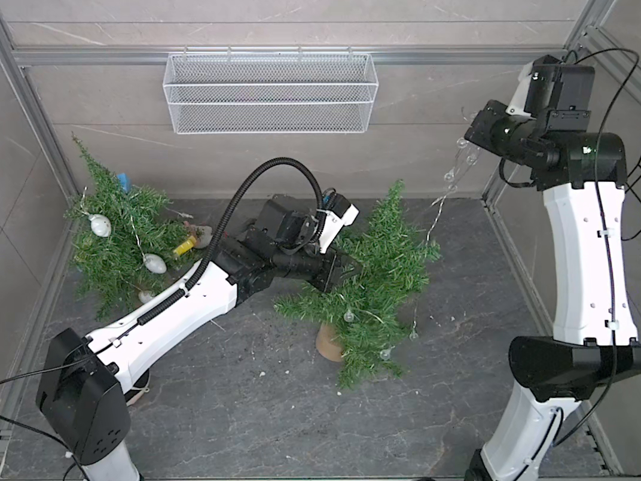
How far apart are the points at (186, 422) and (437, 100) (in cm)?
91.0
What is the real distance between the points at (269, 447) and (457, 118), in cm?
87.2
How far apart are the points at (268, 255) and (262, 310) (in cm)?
43.2
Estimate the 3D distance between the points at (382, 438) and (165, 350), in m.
0.53
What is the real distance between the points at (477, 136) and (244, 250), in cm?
39.5
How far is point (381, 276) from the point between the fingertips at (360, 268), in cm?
4.1
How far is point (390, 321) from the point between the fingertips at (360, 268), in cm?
9.8
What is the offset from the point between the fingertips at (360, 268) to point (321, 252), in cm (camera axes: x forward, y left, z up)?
-6.5, 7.5, 3.1
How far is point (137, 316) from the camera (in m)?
0.49
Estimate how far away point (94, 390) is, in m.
0.42
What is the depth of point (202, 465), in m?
0.80
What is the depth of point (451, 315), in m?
1.00
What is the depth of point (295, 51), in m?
0.92
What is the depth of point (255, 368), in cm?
91.8
